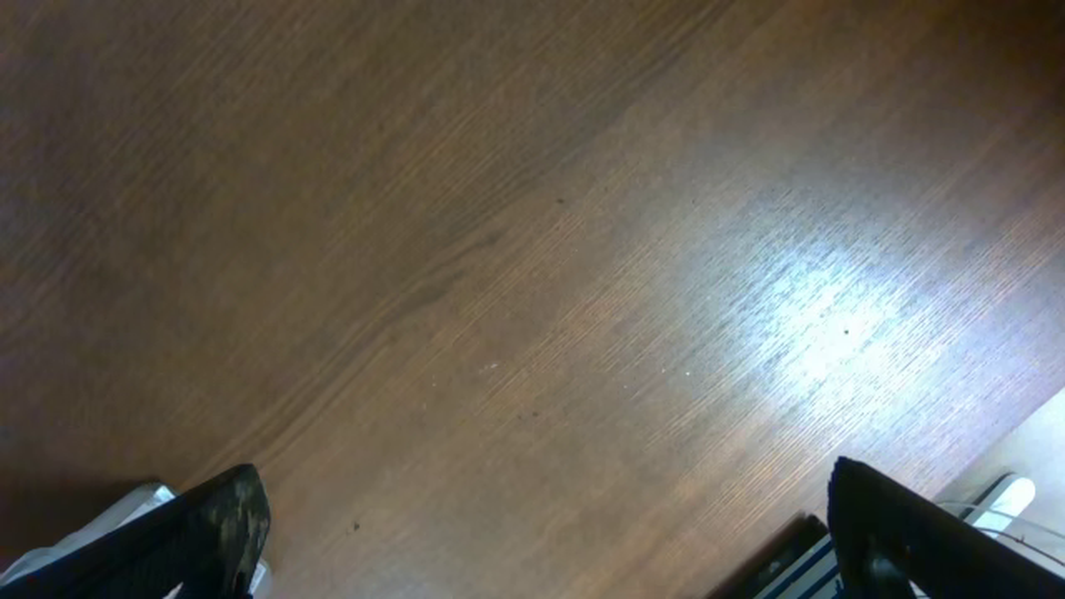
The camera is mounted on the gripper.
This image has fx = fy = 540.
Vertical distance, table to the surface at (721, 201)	0.0 inches
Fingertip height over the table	10.5 inches
